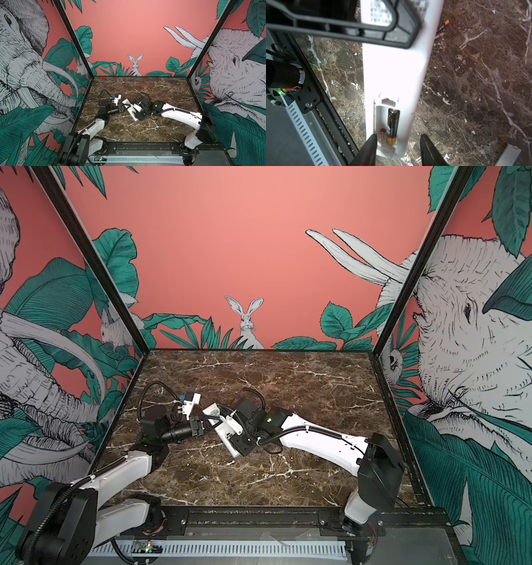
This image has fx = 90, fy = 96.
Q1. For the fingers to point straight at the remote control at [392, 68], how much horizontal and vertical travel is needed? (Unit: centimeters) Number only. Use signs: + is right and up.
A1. [-0.3, 6.8]

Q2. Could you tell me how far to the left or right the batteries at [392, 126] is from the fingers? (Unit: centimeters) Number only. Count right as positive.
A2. -0.4

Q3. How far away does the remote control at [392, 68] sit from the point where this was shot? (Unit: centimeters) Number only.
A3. 6.6

